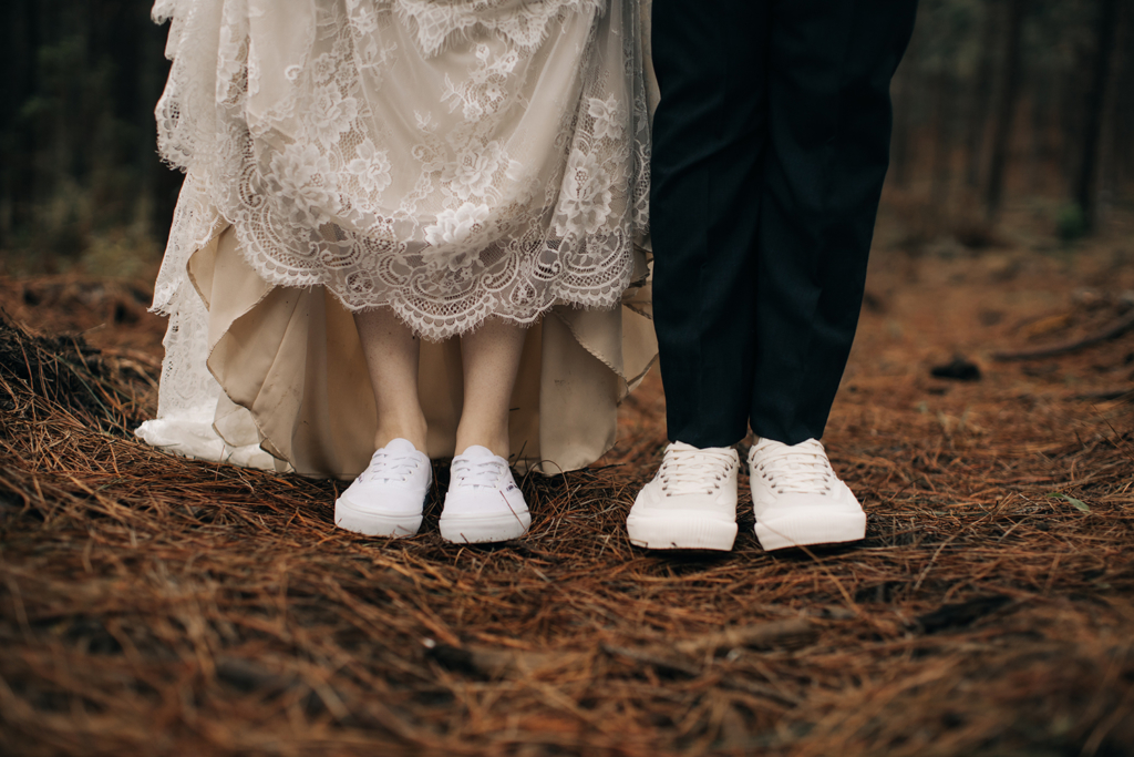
Prompt: Does the white sneaker at (x=801, y=498) measure less than 7 inches from side to side? Return JSON.
Response: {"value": true}

Prompt: Estimate, in the real 3D scene, the distance from the white sneaker at (x=801, y=498) to the white rubber sole at (x=810, y=528). (Unit: inches) Return JSON.
Response: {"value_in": 1.2}

